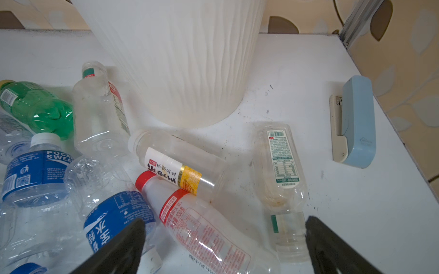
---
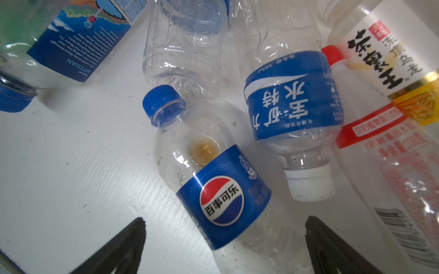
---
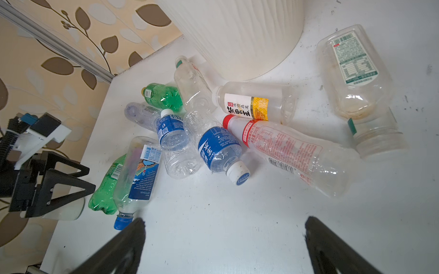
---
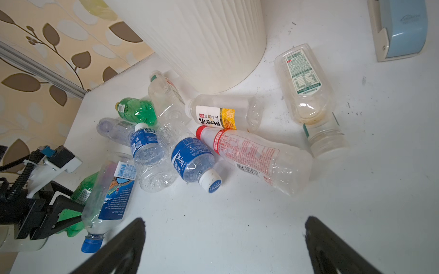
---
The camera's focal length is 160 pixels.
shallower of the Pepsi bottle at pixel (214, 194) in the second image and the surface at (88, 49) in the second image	the Pepsi bottle at pixel (214, 194) in the second image
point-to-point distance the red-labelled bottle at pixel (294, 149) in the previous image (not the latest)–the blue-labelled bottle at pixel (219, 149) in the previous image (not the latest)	10.4 cm
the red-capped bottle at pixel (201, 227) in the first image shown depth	17.8 cm
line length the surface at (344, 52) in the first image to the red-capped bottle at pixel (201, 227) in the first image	52.0 cm
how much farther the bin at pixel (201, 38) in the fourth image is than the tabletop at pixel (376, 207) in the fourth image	7.1 cm
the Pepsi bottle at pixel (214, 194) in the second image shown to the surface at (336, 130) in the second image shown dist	8.5 cm
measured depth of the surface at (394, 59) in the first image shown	36.0 cm
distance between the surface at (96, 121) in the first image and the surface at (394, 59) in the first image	61.9 cm
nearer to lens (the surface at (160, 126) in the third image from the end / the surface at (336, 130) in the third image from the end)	the surface at (336, 130) in the third image from the end
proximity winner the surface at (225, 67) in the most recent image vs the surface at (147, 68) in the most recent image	the surface at (225, 67) in the most recent image
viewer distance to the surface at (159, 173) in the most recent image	30.1 cm
